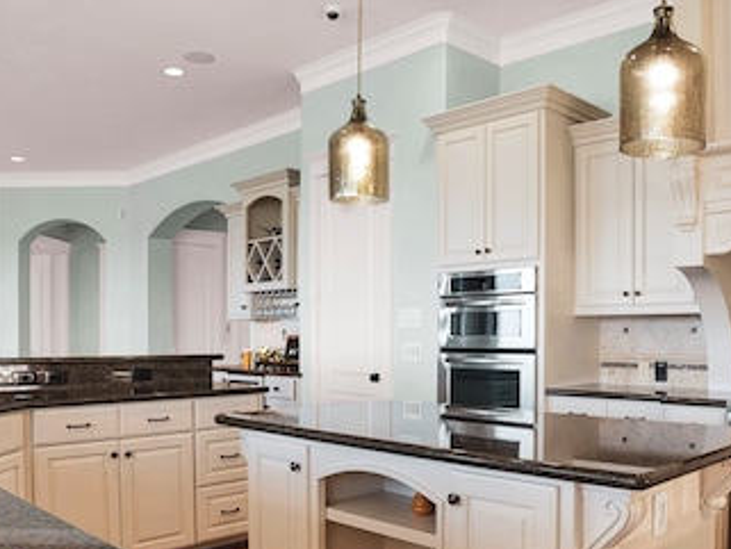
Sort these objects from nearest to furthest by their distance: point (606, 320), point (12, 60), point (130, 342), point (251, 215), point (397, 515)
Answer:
point (397, 515) < point (606, 320) < point (12, 60) < point (251, 215) < point (130, 342)

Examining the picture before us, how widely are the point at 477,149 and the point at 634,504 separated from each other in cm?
280

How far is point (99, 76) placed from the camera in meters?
5.62

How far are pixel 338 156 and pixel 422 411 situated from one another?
0.96m

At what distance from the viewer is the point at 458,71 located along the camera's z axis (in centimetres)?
449

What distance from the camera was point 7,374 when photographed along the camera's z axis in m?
3.91

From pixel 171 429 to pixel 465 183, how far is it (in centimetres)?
205

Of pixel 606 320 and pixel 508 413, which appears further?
pixel 606 320

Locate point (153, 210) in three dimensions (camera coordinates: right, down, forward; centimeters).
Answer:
(-218, -65, 813)

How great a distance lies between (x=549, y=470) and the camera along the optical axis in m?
1.67

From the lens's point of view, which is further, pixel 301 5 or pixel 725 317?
pixel 301 5

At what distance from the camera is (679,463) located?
1.66 meters

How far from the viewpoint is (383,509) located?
7.93 feet

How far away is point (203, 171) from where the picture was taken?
295 inches

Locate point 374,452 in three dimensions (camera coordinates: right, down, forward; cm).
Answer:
(3, 53, 222)

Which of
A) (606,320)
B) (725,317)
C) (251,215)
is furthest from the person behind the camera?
(251,215)

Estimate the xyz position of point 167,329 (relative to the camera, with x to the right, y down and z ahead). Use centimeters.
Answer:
(-208, 60, 819)

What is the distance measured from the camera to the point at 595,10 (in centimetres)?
423

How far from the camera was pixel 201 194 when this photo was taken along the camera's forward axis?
7.51 meters

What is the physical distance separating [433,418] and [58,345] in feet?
28.2

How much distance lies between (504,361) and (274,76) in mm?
2770

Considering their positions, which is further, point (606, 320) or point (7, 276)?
point (7, 276)

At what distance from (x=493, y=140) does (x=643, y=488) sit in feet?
9.25
